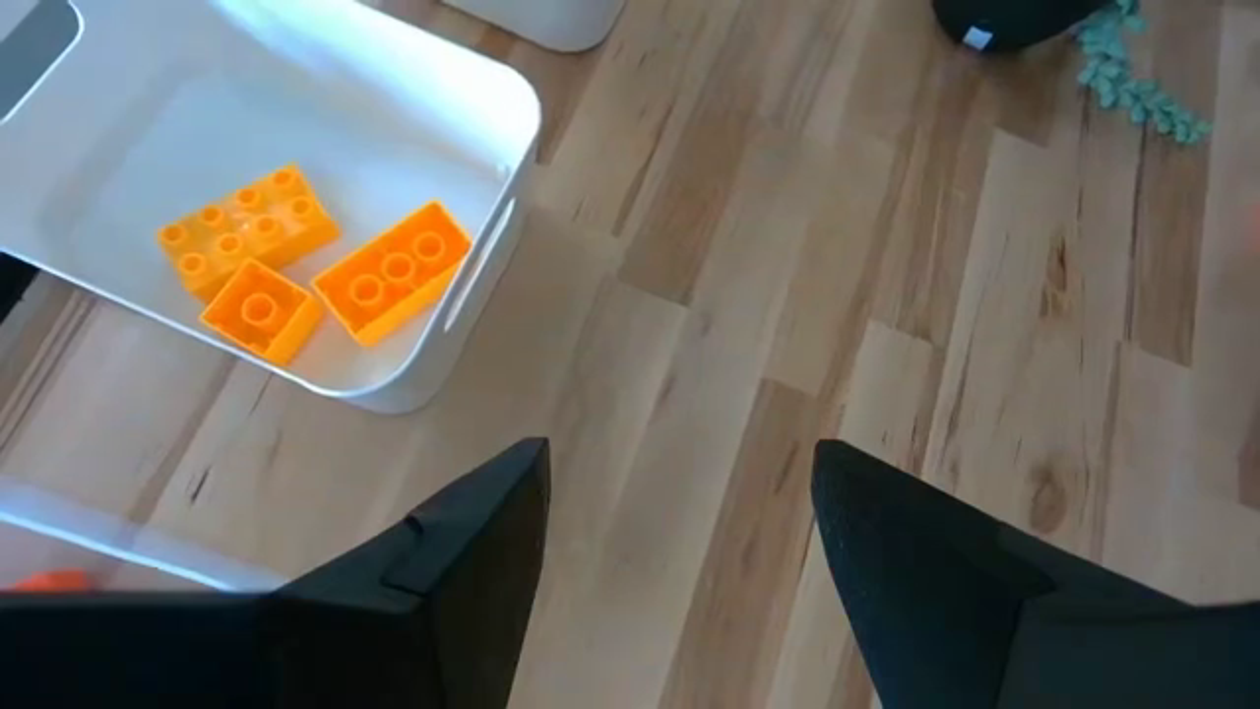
**Would you say the orange-yellow block seen at (386,282) is wider than 5 centimeters?**
No

**From the image, estimate how long the orange-yellow block seen at (386,282) really is.**
6.4 centimeters

